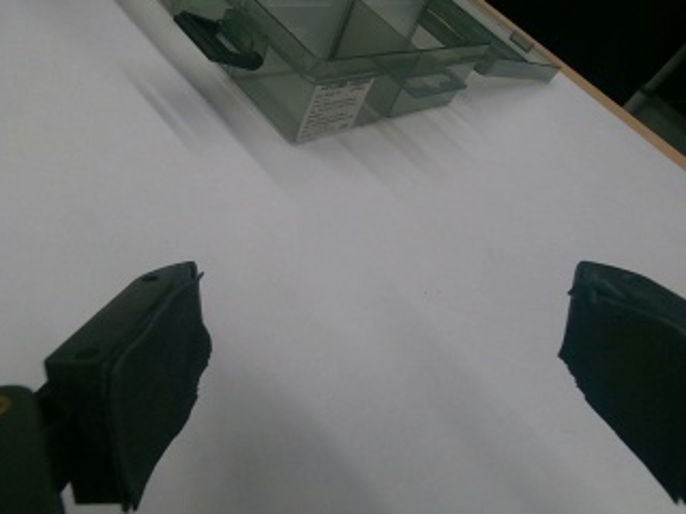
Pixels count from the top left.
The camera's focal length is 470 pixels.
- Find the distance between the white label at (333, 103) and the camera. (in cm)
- 19.6 cm
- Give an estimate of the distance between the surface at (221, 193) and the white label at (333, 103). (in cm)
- 6.3 cm
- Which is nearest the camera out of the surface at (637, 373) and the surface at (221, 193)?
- the surface at (637, 373)
